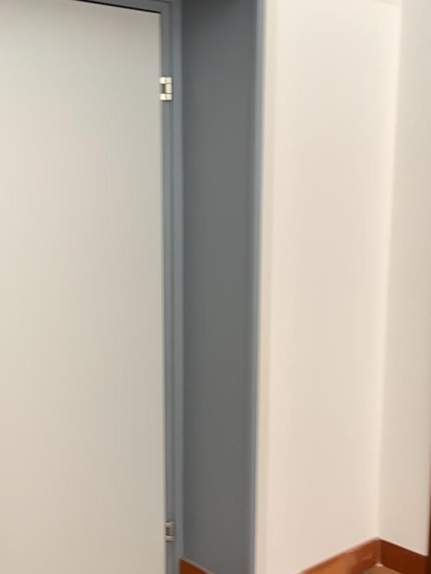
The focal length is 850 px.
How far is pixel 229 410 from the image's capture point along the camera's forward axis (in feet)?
9.72

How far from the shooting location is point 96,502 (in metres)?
2.99

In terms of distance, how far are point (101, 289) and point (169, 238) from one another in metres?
0.31

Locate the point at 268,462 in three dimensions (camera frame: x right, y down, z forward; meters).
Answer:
(0.19, 0.62, 2.98)

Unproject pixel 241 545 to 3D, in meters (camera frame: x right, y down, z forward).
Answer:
(0.09, 0.93, 3.00)

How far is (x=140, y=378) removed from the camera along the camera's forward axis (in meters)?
3.06

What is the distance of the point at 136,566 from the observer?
3.14m

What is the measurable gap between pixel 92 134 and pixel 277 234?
0.69 metres

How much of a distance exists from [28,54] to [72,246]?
1.99ft

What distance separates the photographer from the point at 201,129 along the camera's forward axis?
114 inches

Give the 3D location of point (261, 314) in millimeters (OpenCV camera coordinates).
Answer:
(154, 92, 2851)

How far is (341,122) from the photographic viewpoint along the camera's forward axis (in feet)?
9.94

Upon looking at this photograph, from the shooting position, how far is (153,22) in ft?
9.48

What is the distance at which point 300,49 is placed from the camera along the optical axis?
113 inches

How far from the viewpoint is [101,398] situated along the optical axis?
9.68 ft
